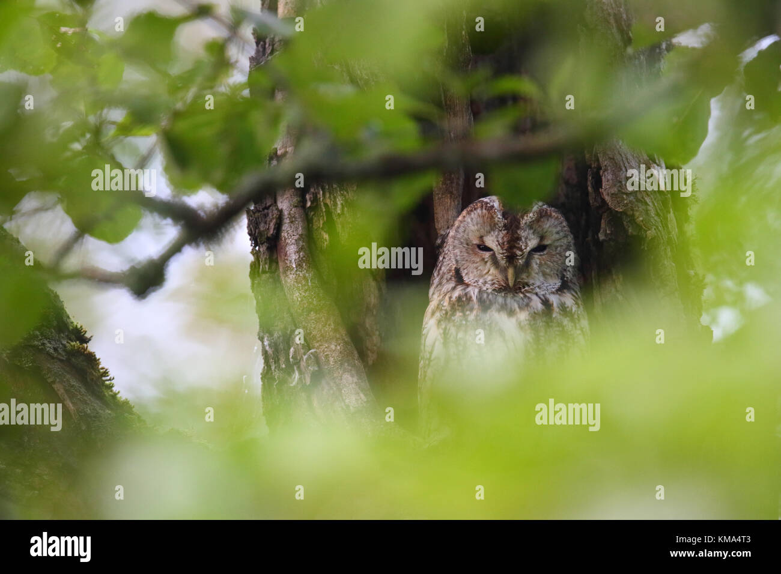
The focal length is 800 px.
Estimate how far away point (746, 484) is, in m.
0.34
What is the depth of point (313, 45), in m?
0.40
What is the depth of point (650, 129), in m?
0.40
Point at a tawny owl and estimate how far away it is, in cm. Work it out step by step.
Location: (498, 298)
Opposite edges: (423, 431), (552, 208)
Span in the image = √((552 − 423)² + (431 − 208)²) = 258 px
Physical span ≈ 27.0 cm
Distance = focal length × physical span / span in the image = 800 × 27.0 / 258 = 83.7 cm
